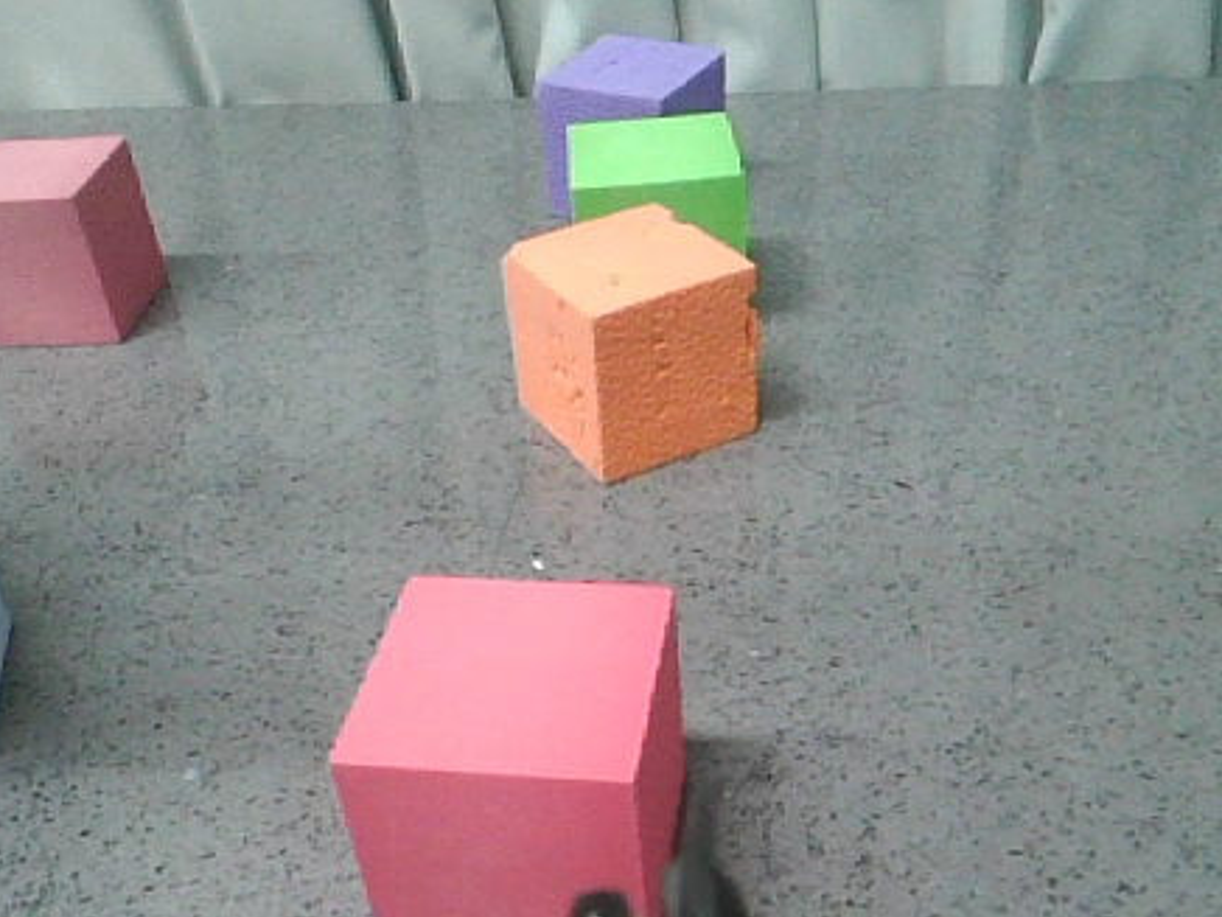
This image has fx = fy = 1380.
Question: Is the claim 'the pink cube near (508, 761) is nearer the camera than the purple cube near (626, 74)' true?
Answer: yes

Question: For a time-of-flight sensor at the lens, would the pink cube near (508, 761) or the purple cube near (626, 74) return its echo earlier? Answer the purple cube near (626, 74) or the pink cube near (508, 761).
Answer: the pink cube

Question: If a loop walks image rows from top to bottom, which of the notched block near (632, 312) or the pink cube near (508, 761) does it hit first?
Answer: the notched block

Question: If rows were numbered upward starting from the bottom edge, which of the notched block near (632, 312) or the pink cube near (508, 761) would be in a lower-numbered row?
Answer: the pink cube

